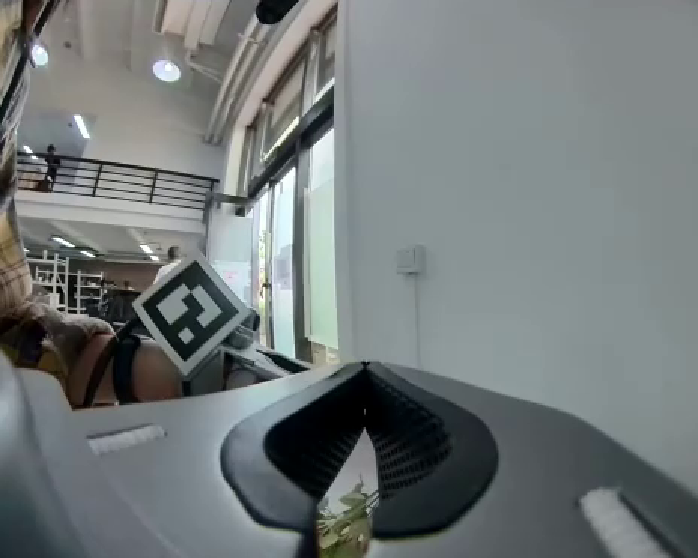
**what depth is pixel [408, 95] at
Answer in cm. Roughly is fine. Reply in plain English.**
The depth of pixel [408, 95] is 65 centimeters.

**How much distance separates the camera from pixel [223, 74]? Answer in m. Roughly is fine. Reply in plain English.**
From where the picture was taken, pixel [223, 74] is about 3.01 meters away.

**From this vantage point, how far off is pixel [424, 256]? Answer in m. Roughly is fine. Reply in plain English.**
The distance from the camera to pixel [424, 256] is 0.65 meters.

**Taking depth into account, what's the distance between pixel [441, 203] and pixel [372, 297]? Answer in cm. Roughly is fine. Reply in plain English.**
distance from pixel [441, 203] to pixel [372, 297] is roughly 41 centimeters

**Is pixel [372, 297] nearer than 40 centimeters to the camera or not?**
no

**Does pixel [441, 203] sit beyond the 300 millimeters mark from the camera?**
yes

